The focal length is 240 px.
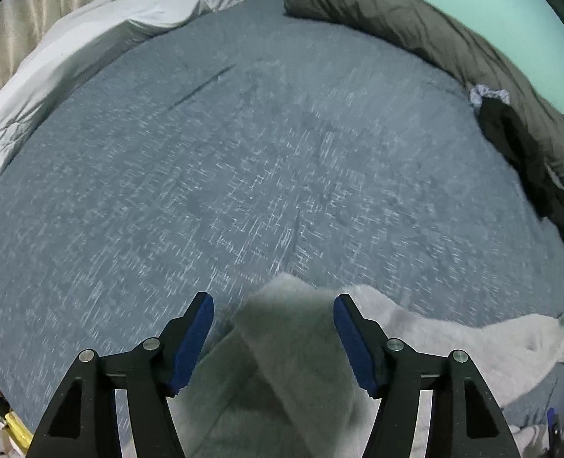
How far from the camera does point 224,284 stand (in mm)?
199

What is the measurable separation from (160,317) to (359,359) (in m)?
0.17

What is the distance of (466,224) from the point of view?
259mm

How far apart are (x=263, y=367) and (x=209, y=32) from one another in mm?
672

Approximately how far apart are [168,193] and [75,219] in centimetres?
12.5

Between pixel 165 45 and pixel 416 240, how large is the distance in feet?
2.05

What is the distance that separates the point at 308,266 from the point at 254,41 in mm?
498

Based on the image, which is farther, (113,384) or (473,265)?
(473,265)

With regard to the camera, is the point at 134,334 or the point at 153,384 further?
the point at 134,334

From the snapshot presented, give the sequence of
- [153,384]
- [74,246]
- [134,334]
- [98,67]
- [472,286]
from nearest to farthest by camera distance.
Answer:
[153,384] → [134,334] → [74,246] → [472,286] → [98,67]

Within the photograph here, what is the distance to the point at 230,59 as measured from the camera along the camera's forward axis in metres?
0.36

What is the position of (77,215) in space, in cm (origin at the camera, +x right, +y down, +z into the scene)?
(-23.6, -1.7, 20.2)

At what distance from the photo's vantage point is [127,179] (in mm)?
231

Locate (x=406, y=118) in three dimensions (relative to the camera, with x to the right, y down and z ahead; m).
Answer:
(0.214, -0.188, 0.336)

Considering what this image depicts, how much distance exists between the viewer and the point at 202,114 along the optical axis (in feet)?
0.94

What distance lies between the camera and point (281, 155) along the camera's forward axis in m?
0.27

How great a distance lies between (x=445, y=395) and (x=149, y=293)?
22.1cm

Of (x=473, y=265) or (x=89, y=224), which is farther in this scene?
(x=473, y=265)

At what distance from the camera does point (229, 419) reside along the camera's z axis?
0.459ft

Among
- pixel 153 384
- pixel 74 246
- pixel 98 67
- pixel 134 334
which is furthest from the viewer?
pixel 98 67

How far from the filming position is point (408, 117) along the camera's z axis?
0.34 metres

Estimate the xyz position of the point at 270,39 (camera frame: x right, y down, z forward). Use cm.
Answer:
(-2.1, -43.4, 42.0)

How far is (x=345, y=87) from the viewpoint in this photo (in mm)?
352
